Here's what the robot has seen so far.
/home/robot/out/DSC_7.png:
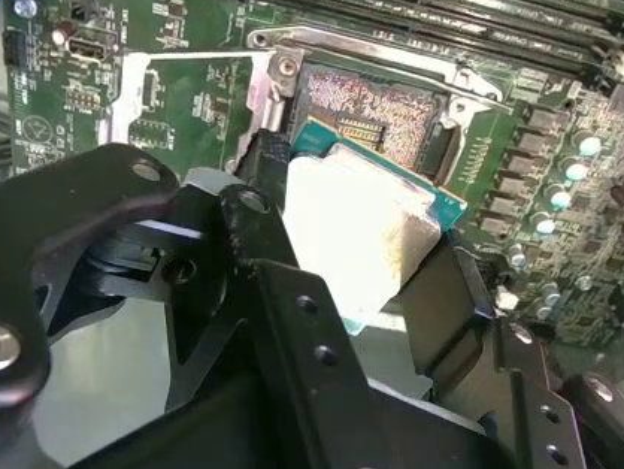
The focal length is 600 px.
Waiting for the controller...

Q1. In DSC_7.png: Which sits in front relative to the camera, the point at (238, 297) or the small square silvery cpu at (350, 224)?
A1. the point at (238, 297)

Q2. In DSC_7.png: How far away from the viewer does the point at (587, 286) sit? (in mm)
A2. 287mm

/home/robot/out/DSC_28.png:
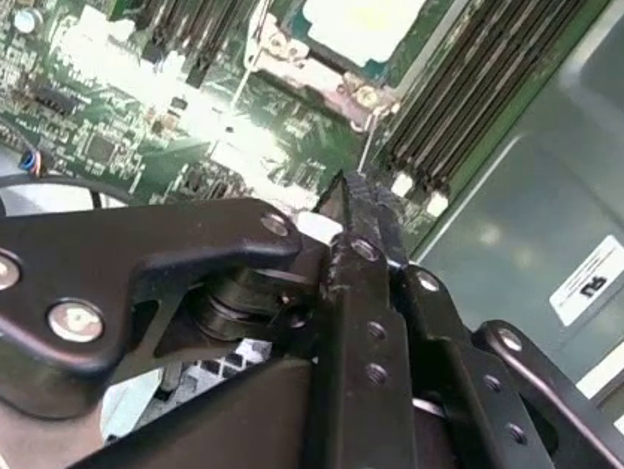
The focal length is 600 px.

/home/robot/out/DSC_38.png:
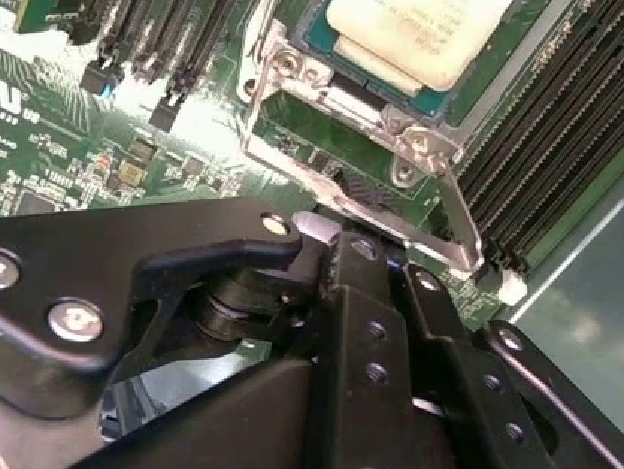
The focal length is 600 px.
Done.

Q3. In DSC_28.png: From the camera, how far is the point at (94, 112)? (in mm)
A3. 276mm

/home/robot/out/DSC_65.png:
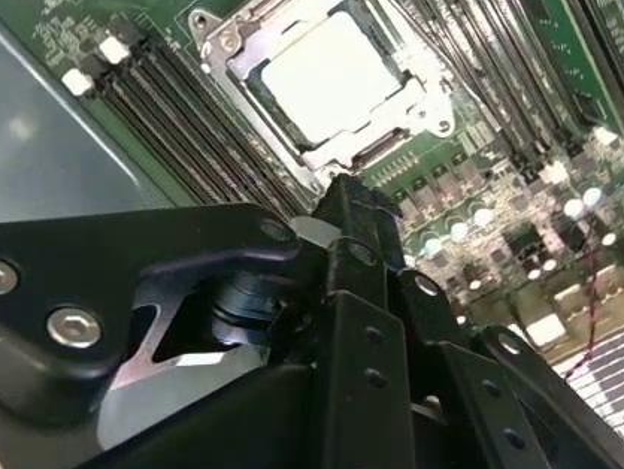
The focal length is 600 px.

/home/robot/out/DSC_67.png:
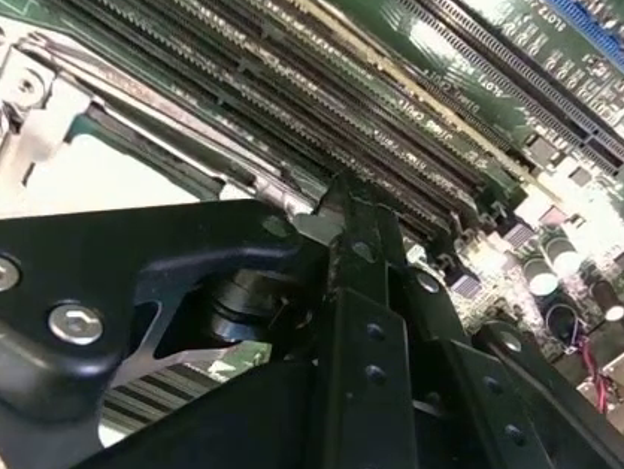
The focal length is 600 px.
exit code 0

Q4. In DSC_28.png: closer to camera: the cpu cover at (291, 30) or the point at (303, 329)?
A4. the point at (303, 329)

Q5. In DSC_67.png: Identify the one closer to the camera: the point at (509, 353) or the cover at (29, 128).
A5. the point at (509, 353)

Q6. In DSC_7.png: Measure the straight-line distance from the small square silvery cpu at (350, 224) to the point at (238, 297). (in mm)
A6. 58mm

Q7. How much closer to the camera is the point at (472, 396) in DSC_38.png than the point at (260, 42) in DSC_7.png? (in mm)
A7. 140mm

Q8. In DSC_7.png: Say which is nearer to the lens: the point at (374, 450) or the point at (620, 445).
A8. the point at (374, 450)

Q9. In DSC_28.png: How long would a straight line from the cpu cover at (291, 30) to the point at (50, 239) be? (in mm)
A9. 197mm

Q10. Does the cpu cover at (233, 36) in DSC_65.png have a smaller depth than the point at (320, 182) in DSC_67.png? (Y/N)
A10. N

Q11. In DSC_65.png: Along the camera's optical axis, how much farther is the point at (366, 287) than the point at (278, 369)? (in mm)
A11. 31mm

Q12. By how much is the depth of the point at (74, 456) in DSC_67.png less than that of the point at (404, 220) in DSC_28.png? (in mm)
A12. 239mm

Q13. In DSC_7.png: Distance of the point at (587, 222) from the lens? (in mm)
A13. 270mm

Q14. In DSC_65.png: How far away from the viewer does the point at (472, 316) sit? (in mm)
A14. 293mm

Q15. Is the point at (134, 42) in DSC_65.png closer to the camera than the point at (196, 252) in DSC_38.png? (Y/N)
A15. N

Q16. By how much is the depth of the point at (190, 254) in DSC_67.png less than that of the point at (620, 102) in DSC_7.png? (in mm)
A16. 143mm

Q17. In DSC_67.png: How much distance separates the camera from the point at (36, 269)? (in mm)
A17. 75mm

